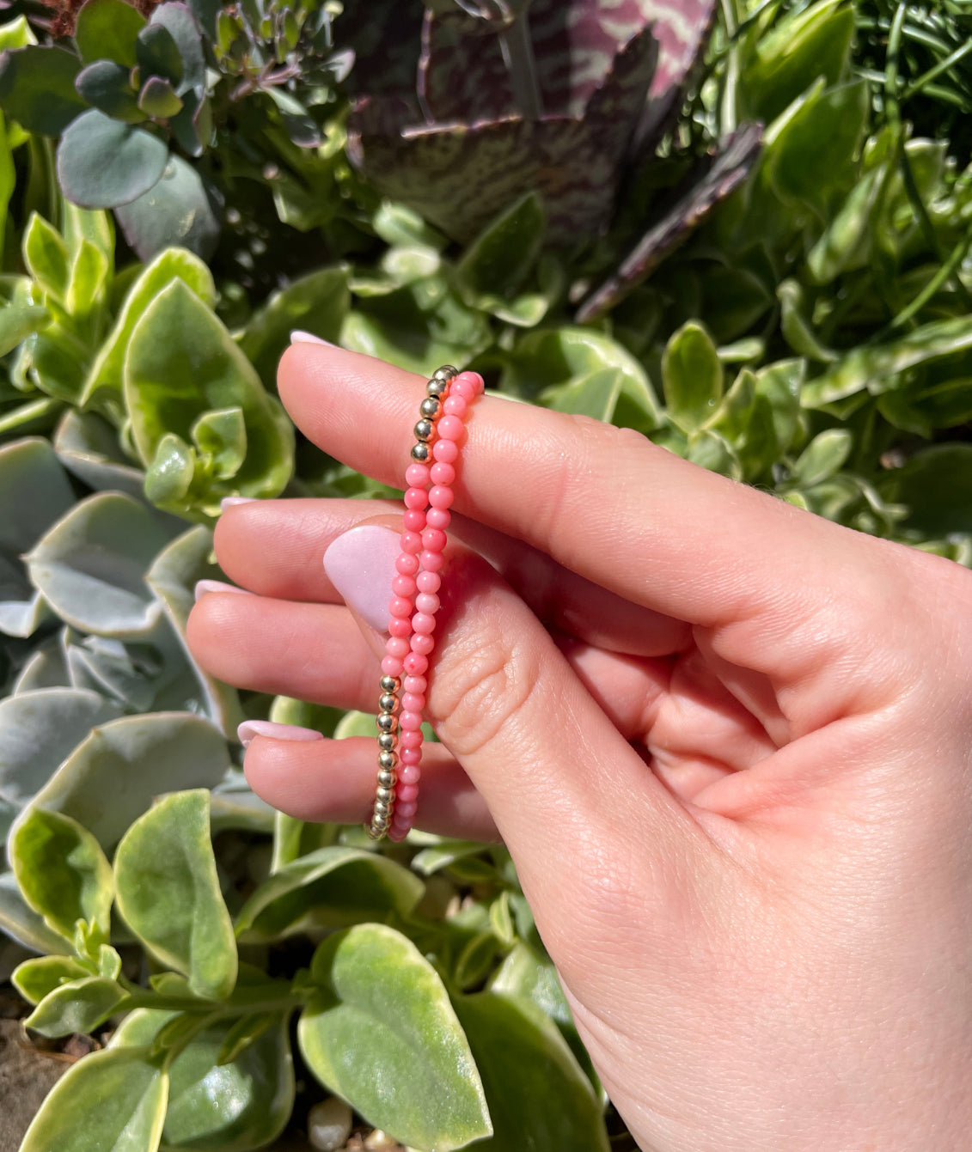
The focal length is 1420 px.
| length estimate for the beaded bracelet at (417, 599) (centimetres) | 7 |
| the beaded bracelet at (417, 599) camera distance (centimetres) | 21 |
